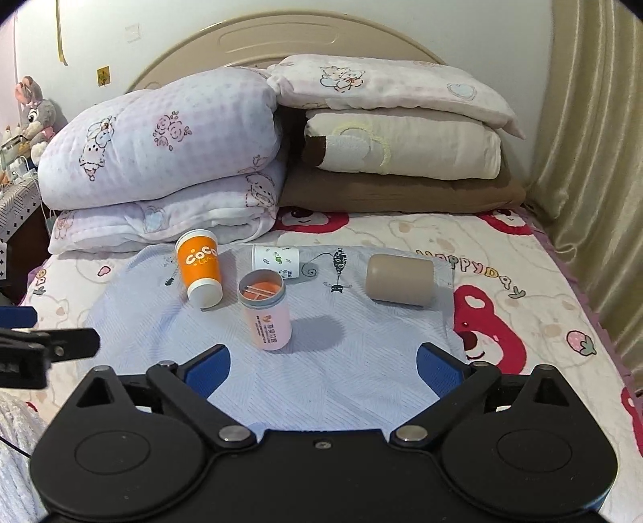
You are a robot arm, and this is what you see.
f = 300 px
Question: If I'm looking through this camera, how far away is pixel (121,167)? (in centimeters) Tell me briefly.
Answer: The depth is 48.7cm.

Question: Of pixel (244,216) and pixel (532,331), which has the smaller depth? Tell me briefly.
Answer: It's pixel (532,331).

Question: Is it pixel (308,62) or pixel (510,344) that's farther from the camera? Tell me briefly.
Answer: Pixel (308,62) is the more distant one.

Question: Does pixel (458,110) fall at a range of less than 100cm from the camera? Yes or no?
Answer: yes

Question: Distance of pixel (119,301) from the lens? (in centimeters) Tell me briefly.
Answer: It's 49.7cm away.

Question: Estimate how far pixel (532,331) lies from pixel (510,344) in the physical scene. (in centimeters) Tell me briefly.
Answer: Approximately 6.9cm.

